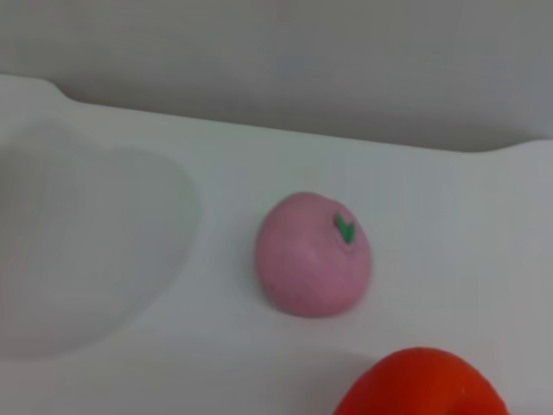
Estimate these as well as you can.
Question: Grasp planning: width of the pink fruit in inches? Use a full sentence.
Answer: Width-wise, the pink fruit comes in at 2.4 in.

